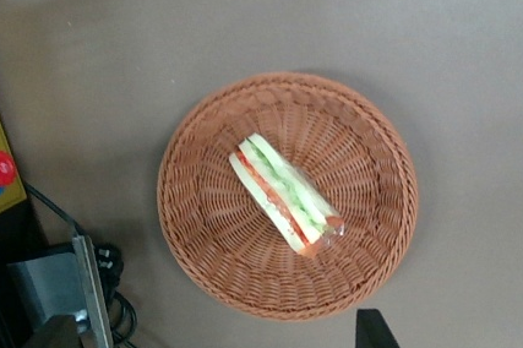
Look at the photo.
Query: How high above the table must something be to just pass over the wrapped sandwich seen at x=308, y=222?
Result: 5.2 inches
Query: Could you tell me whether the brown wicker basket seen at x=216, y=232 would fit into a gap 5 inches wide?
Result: no
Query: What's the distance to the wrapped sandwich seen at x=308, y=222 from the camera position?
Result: 18.3 inches
